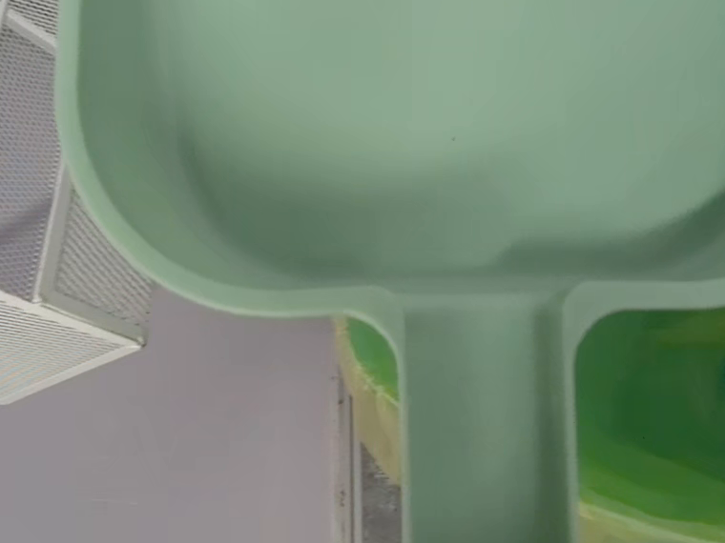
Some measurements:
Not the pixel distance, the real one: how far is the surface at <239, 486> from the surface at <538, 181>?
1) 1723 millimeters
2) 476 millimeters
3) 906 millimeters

2

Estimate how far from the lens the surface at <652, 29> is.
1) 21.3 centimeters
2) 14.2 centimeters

2

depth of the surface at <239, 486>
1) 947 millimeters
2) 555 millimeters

2

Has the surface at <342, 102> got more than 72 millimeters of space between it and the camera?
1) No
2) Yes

2

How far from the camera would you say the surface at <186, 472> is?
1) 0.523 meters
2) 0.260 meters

1

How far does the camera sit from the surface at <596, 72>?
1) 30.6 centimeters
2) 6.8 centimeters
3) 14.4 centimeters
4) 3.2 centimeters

3

